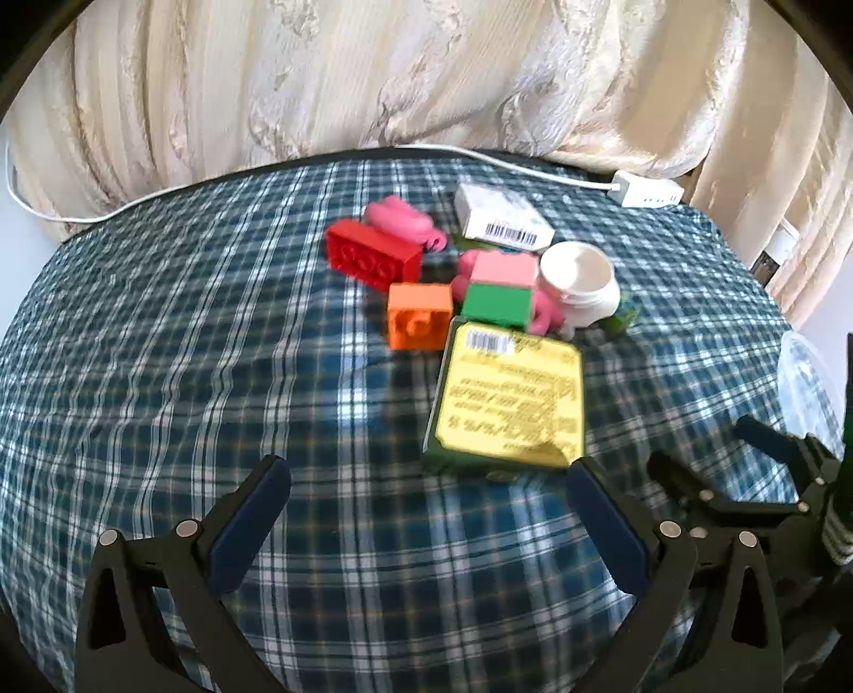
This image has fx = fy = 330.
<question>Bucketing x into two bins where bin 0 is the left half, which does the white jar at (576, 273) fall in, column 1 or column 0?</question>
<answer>Column 1</answer>
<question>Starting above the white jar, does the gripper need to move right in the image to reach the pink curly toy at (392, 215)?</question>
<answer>No</answer>
